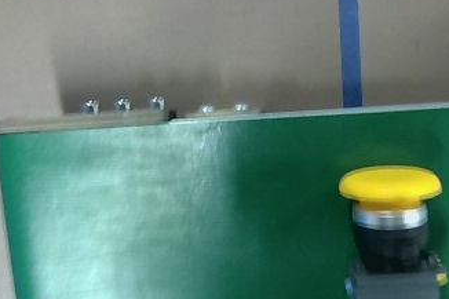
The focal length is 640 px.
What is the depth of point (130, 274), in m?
0.280
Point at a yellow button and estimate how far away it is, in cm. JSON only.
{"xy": [395, 186], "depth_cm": 25.9}
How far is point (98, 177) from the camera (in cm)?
27.3
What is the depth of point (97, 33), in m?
0.331
